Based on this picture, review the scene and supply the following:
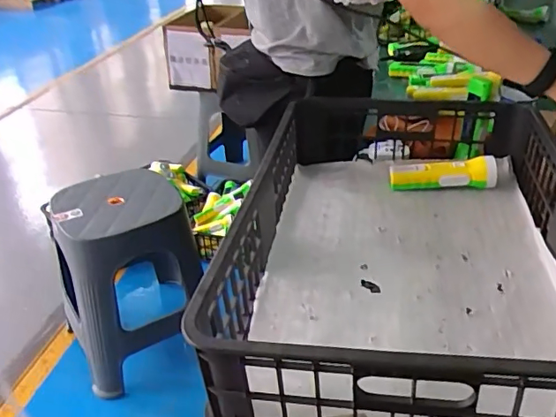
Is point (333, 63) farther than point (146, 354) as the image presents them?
No

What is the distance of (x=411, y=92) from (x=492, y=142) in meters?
0.34

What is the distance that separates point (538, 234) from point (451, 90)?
0.51 meters

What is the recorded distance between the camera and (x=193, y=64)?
211.1cm

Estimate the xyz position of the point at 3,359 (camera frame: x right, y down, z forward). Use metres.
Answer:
(-0.837, 0.460, 1.564)

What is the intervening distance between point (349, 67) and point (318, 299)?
48.5cm

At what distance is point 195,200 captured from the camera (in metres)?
2.19

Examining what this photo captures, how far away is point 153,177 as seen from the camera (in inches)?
61.06

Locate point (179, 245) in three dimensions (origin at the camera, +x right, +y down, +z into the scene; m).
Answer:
(-0.257, 0.096, 1.335)

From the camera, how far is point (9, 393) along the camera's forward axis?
1461 millimetres

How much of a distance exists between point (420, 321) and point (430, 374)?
0.712 ft

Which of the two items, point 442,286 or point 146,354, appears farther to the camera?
point 146,354

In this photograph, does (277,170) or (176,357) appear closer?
(277,170)

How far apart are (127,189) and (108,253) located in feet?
0.74

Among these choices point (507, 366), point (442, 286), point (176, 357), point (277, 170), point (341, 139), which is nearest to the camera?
point (507, 366)

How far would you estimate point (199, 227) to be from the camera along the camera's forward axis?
6.387 feet

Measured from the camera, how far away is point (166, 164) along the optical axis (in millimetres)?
2297

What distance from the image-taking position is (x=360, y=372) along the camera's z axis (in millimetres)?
411

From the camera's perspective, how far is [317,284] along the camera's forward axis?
0.67m

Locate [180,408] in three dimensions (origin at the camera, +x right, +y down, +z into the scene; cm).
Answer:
(-26.6, 54.5, 139.7)

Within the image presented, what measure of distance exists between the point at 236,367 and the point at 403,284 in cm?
30.8

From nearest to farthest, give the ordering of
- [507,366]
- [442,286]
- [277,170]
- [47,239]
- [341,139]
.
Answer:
[507,366] < [442,286] < [277,170] < [341,139] < [47,239]

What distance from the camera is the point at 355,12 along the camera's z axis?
0.83 m
